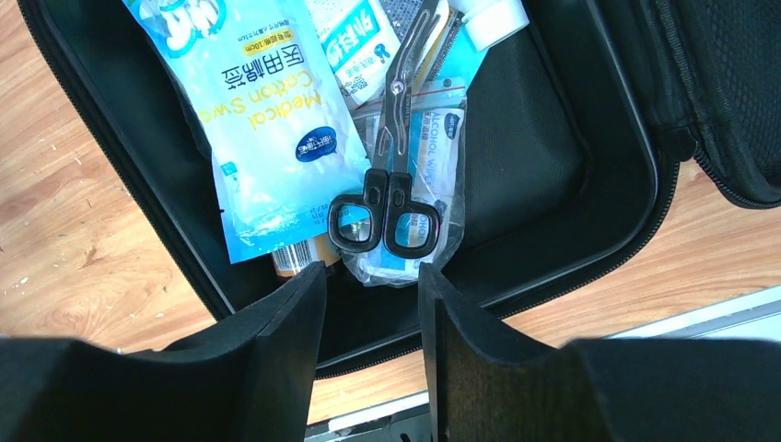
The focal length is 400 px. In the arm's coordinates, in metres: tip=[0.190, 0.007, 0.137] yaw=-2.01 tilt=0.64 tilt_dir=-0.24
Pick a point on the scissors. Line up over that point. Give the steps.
Scissors: pixel (386, 202)
Spot straight below the gripper: (395, 224)
Offset right in the picture ~ -0.006 m
Offset up in the picture ~ 0.012 m
Picture right, in the arm's axes = (cos(yaw), sin(yaw)) = (cos(-2.01), sin(-2.01)) = (-0.425, -0.905)
Picture up, in the arm's axes = (-sin(yaw), cos(yaw)) = (0.905, -0.425)
Move = offset right * picture right + offset up * picture up = -0.006 * (-0.425, -0.905) + 0.012 * (0.905, -0.425) = (0.013, 0.000) m
Goal = tip + move = (0.190, 0.007) + (0.013, 0.000) = (0.203, 0.007) m
Length of the move = sqrt(0.013**2 + 0.000**2) = 0.013 m
Lined up before moving (within 0.02 m)? 0.013 < 0.02, so yes
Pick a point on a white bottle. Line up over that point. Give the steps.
White bottle: pixel (495, 18)
Spot straight below the gripper: (395, 224)
Offset right in the picture ~ 0.047 m
Offset up in the picture ~ 0.104 m
Picture right, in the arm's axes = (cos(yaw), sin(yaw)) = (cos(-2.01), sin(-2.01)) = (-0.425, -0.905)
Picture up, in the arm's axes = (-sin(yaw), cos(yaw)) = (0.905, -0.425)
Move = offset right * picture right + offset up * picture up = 0.047 * (-0.425, -0.905) + 0.104 * (0.905, -0.425) = (0.074, -0.087) m
Goal = tip + move = (0.190, 0.007) + (0.074, -0.087) = (0.264, -0.080) m
Length of the move = sqrt(0.074**2 + (-0.087)**2) = 0.114 m
Lined up before moving (within 0.02 m)? 0.114 >= 0.02, so no
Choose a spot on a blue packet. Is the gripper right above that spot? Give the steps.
Blue packet: pixel (239, 48)
Spot straight below the gripper: (395, 224)
Offset right in the picture ~ -0.079 m
Offset up in the picture ~ 0.091 m
Picture right, in the arm's axes = (cos(yaw), sin(yaw)) = (cos(-2.01), sin(-2.01)) = (-0.425, -0.905)
Picture up, in the arm's axes = (-sin(yaw), cos(yaw)) = (0.905, -0.425)
Move = offset right * picture right + offset up * picture up = -0.079 * (-0.425, -0.905) + 0.091 * (0.905, -0.425) = (0.116, 0.033) m
Goal = tip + move = (0.190, 0.007) + (0.116, 0.033) = (0.306, 0.040) m
Length of the move = sqrt(0.116**2 + 0.033**2) = 0.121 m
Lined up (within 0.02 m)? 0.121 >= 0.02, so no
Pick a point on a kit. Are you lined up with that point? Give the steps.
Kit: pixel (630, 87)
Spot straight below the gripper: (395, 224)
Offset right in the picture ~ 0.100 m
Offset up in the picture ~ 0.068 m
Picture right, in the arm's axes = (cos(yaw), sin(yaw)) = (cos(-2.01), sin(-2.01)) = (-0.425, -0.905)
Picture up, in the arm's axes = (-sin(yaw), cos(yaw)) = (0.905, -0.425)
Move = offset right * picture right + offset up * picture up = 0.100 * (-0.425, -0.905) + 0.068 * (0.905, -0.425) = (0.019, -0.119) m
Goal = tip + move = (0.190, 0.007) + (0.019, -0.119) = (0.209, -0.112) m
Length of the move = sqrt(0.019**2 + (-0.119)**2) = 0.121 m
Lined up (within 0.02 m)? 0.121 >= 0.02, so no
